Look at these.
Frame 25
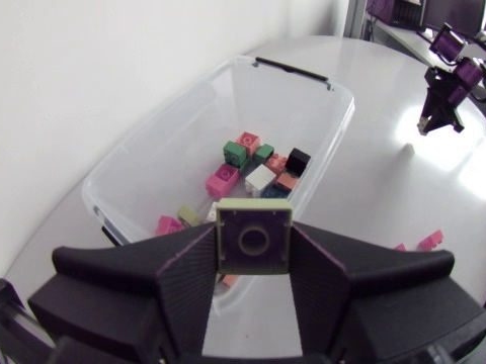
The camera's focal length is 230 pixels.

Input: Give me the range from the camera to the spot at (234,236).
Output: 0.094 m
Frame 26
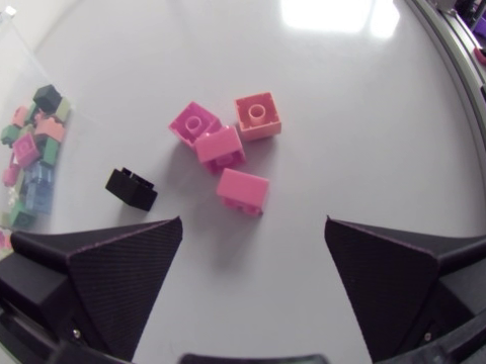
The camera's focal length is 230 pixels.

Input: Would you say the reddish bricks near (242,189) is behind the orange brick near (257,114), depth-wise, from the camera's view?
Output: nope
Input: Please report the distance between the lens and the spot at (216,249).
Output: 0.173 m
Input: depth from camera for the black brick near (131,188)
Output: 0.161 m
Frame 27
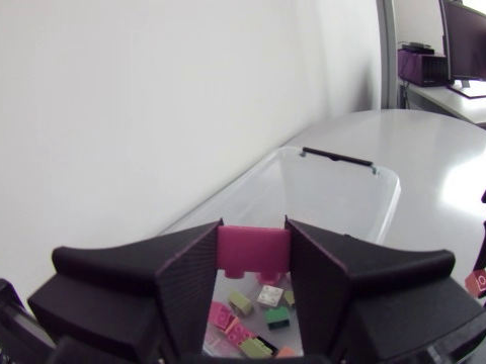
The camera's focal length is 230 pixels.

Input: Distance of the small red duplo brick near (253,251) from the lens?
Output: 0.097 m
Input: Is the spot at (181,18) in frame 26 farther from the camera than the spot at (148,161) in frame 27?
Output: nope
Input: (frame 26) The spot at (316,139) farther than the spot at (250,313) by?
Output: 0.028 m
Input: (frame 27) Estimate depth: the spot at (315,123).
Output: 0.848 m
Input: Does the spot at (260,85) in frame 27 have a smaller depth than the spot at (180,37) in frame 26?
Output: nope
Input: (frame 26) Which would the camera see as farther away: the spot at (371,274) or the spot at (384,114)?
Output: the spot at (384,114)
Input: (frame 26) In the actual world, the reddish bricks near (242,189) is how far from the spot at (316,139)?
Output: 0.082 m
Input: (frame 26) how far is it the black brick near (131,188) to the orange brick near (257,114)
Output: 0.116 m
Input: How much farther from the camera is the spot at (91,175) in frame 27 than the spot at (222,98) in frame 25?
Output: 0.052 m
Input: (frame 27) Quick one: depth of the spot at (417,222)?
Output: 0.354 m
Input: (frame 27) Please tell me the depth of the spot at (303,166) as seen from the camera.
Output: 0.334 m
